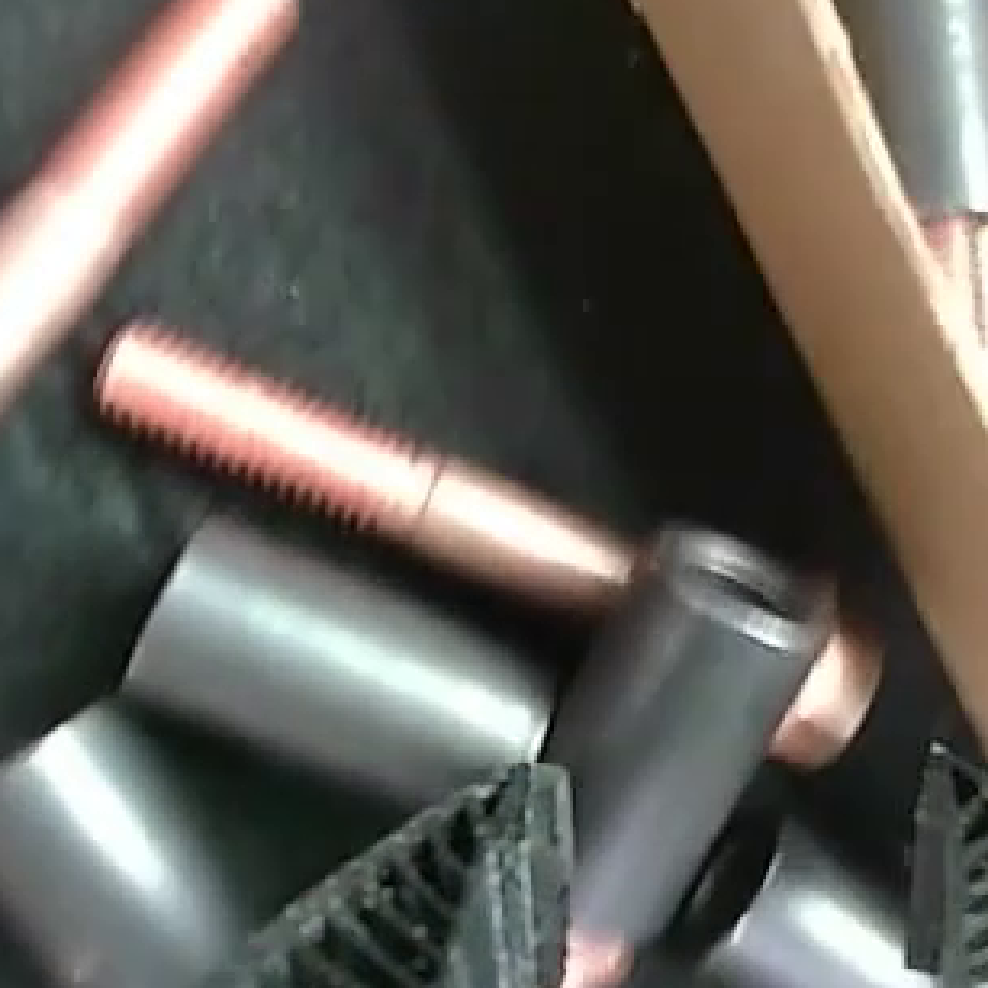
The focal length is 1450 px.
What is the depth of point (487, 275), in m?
0.13
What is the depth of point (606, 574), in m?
0.13
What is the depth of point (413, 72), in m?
0.13
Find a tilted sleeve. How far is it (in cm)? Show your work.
Location: (680, 699)
Endpoints: (570, 893), (761, 554)
Size in pixels = √((761 - 570)² + (893 - 554)²) = 389 px
True size ≈ 3.3 cm
Distance from the camera = focal length × true size / size in pixels = 1450 × 3.3 / 389 = 12.3 cm
